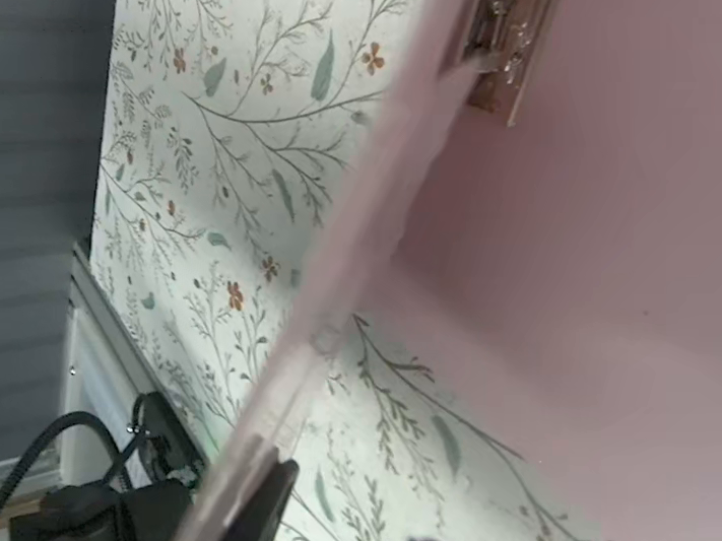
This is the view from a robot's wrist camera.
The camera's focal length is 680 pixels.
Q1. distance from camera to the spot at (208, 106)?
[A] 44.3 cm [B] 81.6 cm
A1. A

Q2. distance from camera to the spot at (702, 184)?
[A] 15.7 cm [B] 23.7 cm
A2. B

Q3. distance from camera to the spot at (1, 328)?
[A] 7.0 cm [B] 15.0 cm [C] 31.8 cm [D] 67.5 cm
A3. D

